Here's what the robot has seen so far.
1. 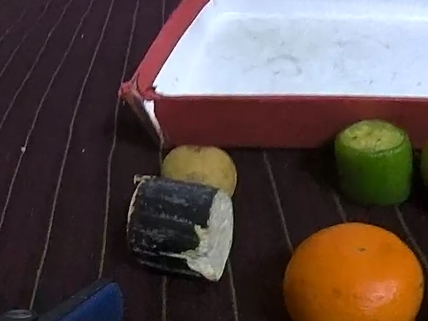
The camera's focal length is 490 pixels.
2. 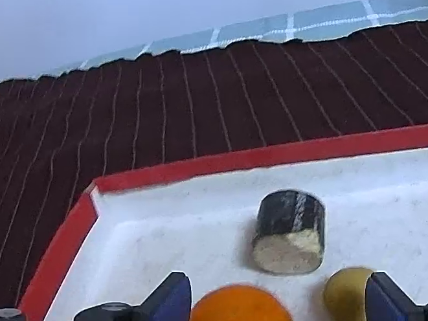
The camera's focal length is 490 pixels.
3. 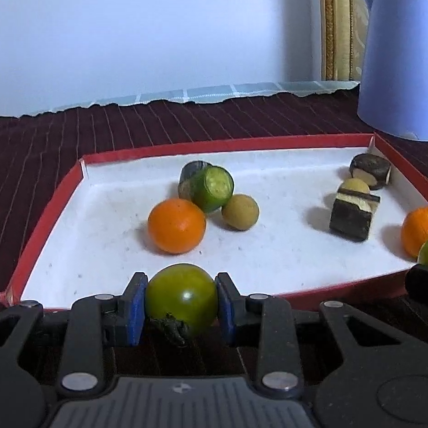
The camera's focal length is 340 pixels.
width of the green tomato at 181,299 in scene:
3.1 cm.
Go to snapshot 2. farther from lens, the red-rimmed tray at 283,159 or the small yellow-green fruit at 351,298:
The red-rimmed tray.
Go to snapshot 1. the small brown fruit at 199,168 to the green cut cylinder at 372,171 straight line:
6.9 cm.
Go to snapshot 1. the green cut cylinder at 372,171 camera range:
19.4 cm.
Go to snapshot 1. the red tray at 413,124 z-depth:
21.1 cm.
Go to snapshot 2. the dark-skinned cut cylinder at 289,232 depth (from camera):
21.3 cm.
